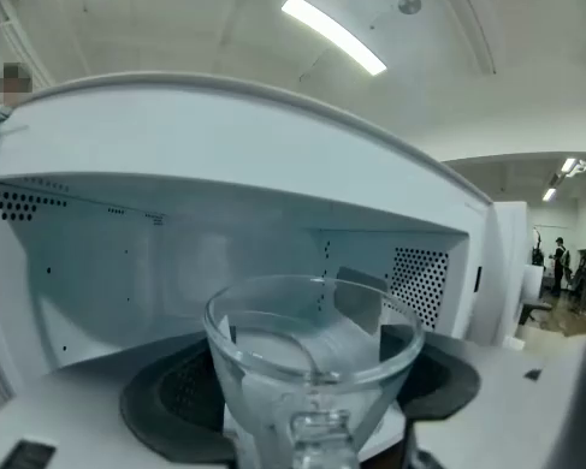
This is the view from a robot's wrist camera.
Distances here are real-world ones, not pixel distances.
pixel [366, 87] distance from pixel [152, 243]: 161.9 inches
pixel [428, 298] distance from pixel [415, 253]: 1.7 inches
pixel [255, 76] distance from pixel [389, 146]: 161.9 inches
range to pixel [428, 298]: 4.9 inches
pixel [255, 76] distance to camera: 111.0 inches
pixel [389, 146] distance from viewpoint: 2.8 inches
